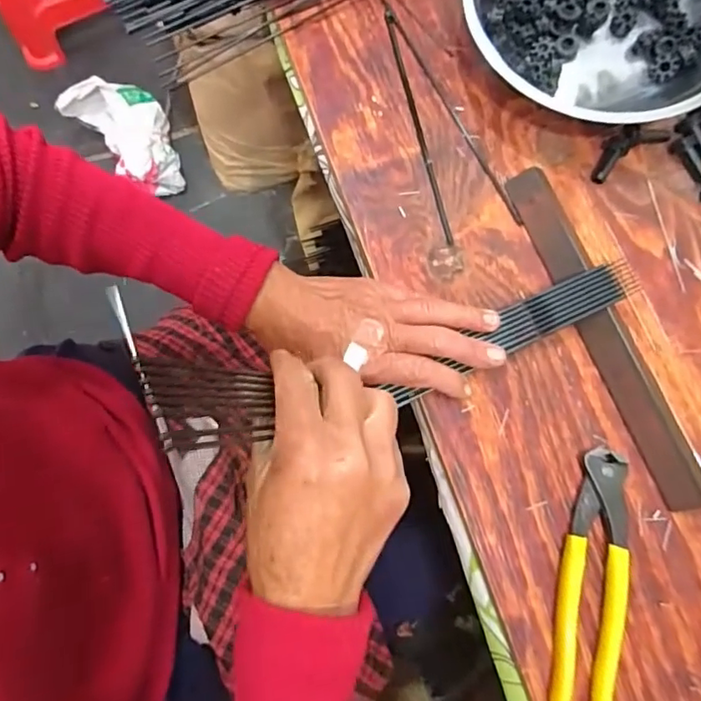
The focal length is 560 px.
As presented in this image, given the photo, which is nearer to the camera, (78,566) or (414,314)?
(78,566)

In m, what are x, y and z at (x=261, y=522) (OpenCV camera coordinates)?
(-0.044, 0.083, 0.276)

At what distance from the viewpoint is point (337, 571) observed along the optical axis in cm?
27.8

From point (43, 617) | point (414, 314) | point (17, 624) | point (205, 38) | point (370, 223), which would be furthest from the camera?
point (205, 38)

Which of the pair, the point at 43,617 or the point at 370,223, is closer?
the point at 43,617

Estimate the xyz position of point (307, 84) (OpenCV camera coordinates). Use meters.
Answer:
(-0.037, -0.223, 0.450)

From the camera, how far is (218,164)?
1209 mm

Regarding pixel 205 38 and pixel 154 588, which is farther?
pixel 205 38

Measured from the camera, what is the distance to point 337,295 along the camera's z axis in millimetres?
402

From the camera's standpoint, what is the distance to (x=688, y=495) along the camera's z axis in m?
0.406

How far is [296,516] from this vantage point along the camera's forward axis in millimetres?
272

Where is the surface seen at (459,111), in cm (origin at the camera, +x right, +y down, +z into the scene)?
(9.1, -20.1, 46.0)

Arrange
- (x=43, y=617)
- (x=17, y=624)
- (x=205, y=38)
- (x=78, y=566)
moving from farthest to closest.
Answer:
1. (x=205, y=38)
2. (x=78, y=566)
3. (x=43, y=617)
4. (x=17, y=624)

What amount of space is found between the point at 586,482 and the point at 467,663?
2.738 ft

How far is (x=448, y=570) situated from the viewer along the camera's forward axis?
3.452 feet

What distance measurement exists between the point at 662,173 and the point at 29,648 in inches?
20.93

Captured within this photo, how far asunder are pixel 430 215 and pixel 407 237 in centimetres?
2.6

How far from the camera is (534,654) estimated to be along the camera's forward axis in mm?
393

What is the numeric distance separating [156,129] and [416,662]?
120.9 cm

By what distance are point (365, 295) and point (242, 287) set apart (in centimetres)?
8.9

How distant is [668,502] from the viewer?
1.350 ft

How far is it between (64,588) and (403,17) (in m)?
0.499

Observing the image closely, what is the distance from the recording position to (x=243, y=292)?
377mm
